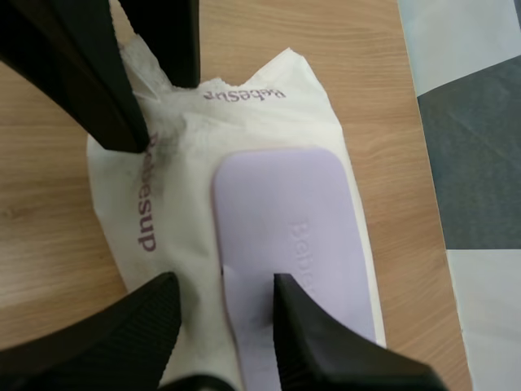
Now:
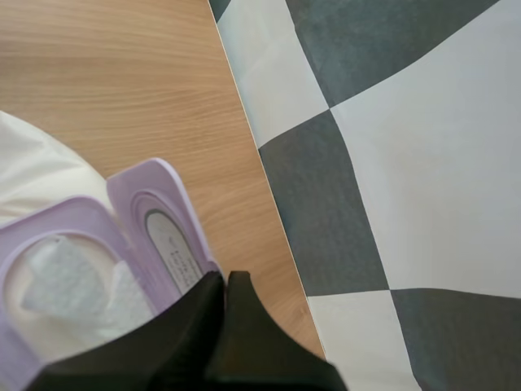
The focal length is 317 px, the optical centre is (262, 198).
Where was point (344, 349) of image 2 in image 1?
[474, 309]
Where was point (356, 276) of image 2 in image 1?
[508, 235]
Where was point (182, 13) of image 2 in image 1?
out of view
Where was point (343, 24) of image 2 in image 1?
out of view
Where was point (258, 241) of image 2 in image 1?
[411, 185]
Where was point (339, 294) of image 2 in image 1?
[479, 252]
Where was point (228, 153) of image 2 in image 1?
[393, 96]
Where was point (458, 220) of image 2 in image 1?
out of view
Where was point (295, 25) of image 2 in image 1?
out of view
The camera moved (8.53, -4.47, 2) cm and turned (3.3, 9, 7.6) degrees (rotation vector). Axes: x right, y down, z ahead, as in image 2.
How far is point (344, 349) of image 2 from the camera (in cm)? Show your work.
In image 1: (474, 309)
Lens distortion: small
With the camera's turn undone = (474, 309) rotated by (-3.3, -9, -7.6) degrees = (424, 295)
Shift in x = 424 - 344 = 80 px
Pixels from centre = 424 - 262 = 162 px
Depth = (focal length * move right - pixels from centre * move ahead) / shift = (317 * 8.53 - 162 * 2) / 80 = (2704.01 - 324) / 80 = 2380.01 / 80 = 29.8 cm
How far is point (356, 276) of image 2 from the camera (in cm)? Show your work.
In image 1: (508, 235)
Lens distortion: small
With the camera's turn undone = (508, 235) rotated by (-3.3, -9, -7.6) degrees = (441, 222)
Shift in x = 441 - 356 = 85 px
Pixels from centre = 441 - 262 = 179 px
Depth = (focal length * move right - pixels from centre * move ahead) / shift = (317 * 8.53 - 179 * 2) / 85 = (2704.01 - 358) / 85 = 2346.01 / 85 = 27.6 cm
